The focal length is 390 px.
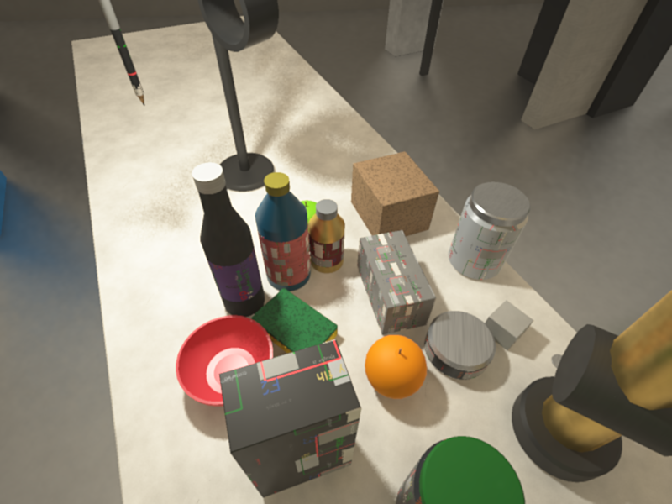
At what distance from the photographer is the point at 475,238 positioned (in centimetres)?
53.8

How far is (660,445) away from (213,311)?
1.658 ft

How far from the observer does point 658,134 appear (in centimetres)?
218.2

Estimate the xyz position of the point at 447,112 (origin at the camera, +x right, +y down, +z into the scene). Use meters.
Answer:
(0.666, -0.836, 2.311)

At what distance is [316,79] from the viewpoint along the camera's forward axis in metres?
1.025

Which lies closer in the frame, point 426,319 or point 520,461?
point 520,461

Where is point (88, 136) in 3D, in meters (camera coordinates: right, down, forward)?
(-0.534, -0.250, 0.835)

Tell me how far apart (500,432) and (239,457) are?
317mm

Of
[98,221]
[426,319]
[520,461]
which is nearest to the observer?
[520,461]

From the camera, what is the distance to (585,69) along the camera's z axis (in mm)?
2020

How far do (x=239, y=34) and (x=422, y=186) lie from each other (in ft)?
1.096

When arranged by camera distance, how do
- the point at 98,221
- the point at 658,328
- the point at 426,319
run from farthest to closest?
1. the point at 98,221
2. the point at 426,319
3. the point at 658,328

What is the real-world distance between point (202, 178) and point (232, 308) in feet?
0.693

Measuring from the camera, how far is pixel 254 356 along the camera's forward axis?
19.71 inches

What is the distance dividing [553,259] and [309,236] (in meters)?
1.363

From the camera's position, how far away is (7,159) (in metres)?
1.944

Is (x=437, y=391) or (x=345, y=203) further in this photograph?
(x=345, y=203)

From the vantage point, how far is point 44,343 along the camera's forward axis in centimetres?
128.9

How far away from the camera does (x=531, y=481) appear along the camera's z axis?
418mm

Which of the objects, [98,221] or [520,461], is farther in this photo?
[98,221]

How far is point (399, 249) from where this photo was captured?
0.543 meters

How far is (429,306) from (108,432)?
1.082 metres

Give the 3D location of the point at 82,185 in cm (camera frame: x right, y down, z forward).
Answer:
(-119.4, -31.5, 182.2)
